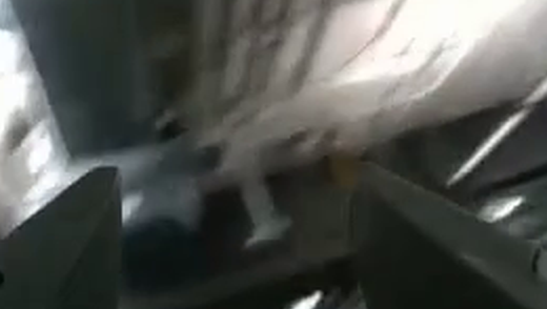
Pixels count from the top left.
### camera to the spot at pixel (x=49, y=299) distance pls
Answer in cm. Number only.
6.7

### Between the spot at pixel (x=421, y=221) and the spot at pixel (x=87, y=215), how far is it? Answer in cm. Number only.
4.1

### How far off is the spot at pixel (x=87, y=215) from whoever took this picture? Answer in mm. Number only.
86

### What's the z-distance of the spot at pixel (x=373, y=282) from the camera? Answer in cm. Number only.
10.1

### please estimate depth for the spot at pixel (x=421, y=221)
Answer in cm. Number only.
8.7

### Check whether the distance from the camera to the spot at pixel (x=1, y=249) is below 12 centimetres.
Yes

